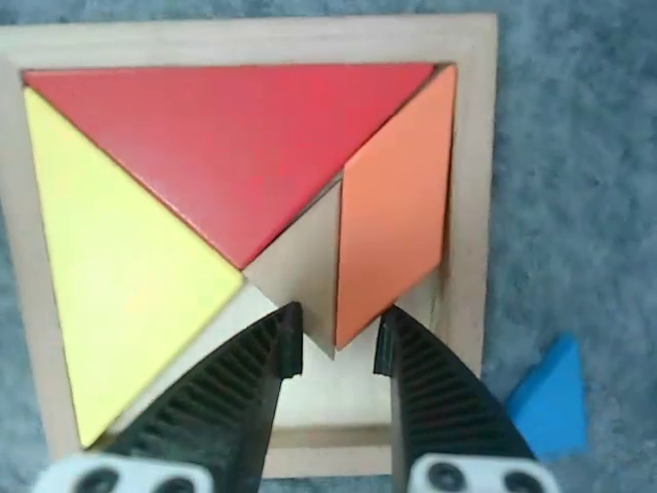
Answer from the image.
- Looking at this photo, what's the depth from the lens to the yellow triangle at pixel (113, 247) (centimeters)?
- about 13.9 centimeters
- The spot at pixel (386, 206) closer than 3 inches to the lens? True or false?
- false
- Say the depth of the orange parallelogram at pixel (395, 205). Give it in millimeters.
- about 127 millimeters
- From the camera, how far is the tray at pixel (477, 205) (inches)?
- about 5.1 inches
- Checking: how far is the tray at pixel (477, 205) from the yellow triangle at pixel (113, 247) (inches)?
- about 4.2 inches
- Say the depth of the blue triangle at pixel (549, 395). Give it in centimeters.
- about 13.4 centimeters
